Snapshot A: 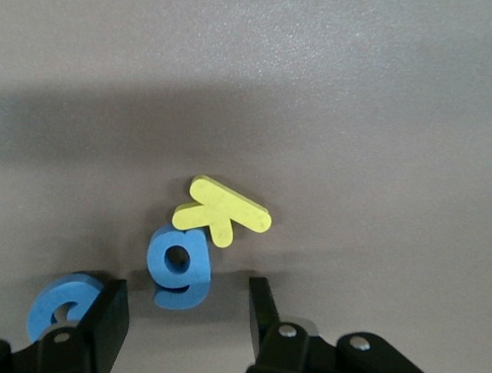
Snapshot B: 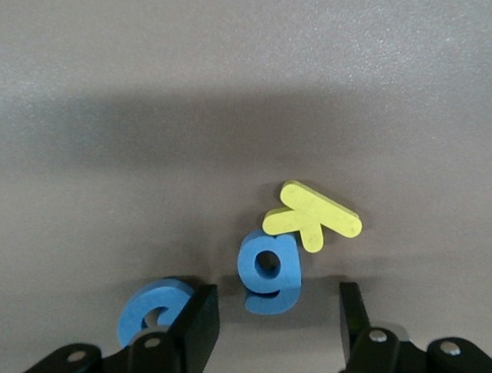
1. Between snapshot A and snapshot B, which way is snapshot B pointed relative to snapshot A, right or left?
left
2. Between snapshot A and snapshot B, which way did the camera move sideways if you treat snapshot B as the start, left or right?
right
